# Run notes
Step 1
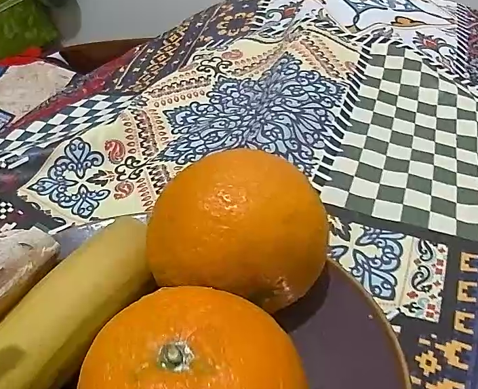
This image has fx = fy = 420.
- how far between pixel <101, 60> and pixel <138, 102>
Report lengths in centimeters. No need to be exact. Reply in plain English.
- Measured point to point, pixel <101, 60> and pixel <138, 102> are 57 cm apart.
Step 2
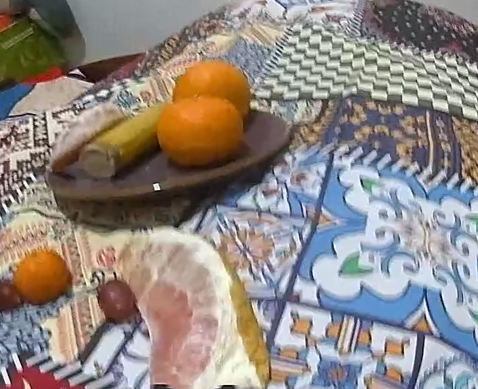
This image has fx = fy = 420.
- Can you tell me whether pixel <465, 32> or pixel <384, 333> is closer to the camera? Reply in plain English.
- Measured from the camera, the closer of pixel <465, 32> and pixel <384, 333> is pixel <384, 333>.
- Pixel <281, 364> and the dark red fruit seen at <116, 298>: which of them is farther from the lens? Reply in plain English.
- Of pixel <281, 364> and the dark red fruit seen at <116, 298>, the more remote from the camera is the dark red fruit seen at <116, 298>.
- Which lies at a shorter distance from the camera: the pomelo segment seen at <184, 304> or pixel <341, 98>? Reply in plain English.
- Between the pomelo segment seen at <184, 304> and pixel <341, 98>, the one closer to the camera is the pomelo segment seen at <184, 304>.
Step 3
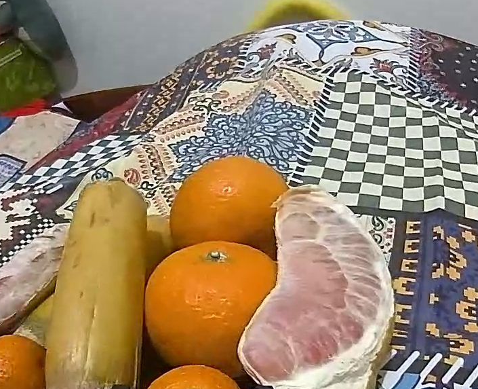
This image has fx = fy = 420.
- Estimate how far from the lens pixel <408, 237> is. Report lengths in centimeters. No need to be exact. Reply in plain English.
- Seen from the camera, pixel <408, 237> lies at a depth of 24 cm.
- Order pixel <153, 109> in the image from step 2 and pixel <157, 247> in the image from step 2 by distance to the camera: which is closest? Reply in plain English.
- Between pixel <153, 109> in the image from step 2 and pixel <157, 247> in the image from step 2, the lens is nearest to pixel <157, 247> in the image from step 2.
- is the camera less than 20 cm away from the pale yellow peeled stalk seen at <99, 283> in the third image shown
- Yes
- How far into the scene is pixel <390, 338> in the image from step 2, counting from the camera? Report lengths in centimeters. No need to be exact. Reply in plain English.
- The depth at pixel <390, 338> in the image from step 2 is 17 cm.
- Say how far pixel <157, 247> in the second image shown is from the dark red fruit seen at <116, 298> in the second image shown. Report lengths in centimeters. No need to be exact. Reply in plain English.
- The estimated distance from the dark red fruit seen at <116, 298> in the second image shown to pixel <157, 247> in the second image shown is 3 cm.
